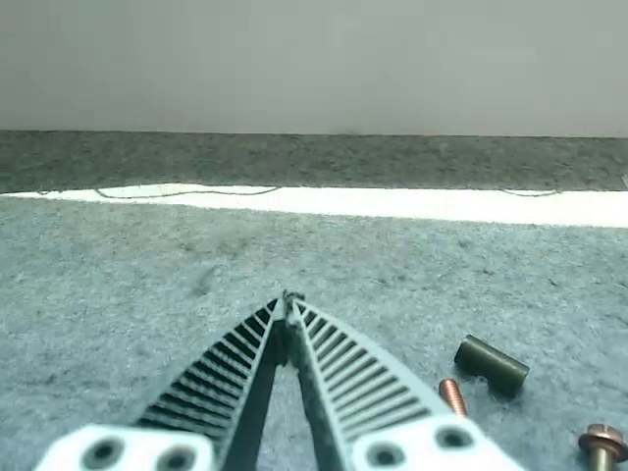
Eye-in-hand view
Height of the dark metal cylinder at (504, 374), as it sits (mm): 16
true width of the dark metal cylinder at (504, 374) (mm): 15
